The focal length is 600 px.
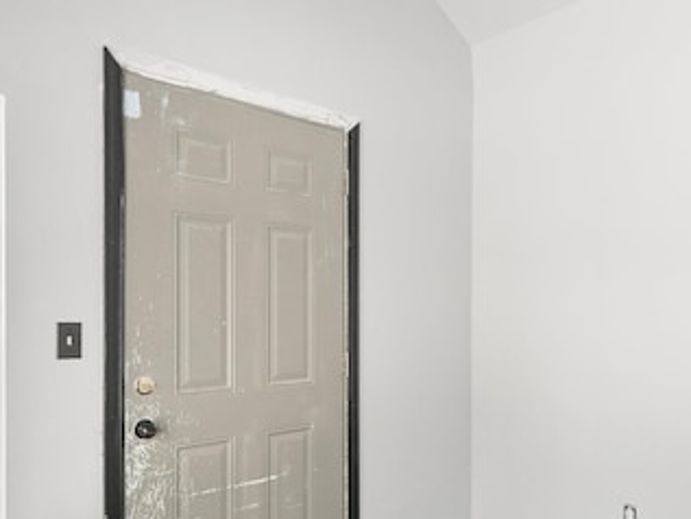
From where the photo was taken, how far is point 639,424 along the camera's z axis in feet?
8.92

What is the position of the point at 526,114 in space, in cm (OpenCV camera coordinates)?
(101, -79, 332)

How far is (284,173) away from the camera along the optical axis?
2.77 metres

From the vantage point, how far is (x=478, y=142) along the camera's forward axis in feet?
11.7

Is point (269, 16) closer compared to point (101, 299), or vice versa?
point (101, 299)

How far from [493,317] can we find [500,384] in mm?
385

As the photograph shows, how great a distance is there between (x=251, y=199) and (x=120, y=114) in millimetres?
604

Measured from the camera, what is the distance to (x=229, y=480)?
2510 millimetres

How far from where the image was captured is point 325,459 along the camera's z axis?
282 centimetres

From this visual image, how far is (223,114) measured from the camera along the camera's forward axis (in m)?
2.59

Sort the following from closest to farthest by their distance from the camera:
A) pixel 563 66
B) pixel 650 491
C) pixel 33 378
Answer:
1. pixel 33 378
2. pixel 650 491
3. pixel 563 66

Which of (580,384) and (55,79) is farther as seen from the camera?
(580,384)

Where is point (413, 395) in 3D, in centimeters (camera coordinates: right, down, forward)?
(38, 74, 319)

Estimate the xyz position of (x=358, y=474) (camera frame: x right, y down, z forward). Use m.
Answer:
(0.07, 1.06, 2.90)

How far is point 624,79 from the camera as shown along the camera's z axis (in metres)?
2.89

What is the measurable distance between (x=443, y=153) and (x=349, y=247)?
89cm

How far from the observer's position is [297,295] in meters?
2.79

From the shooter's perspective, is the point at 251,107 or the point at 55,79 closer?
the point at 55,79

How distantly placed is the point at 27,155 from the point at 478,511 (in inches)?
113

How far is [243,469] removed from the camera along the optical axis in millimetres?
2554

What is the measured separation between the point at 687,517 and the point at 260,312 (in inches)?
82.7

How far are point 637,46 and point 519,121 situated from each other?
69cm

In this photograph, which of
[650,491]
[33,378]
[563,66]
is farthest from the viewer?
[563,66]
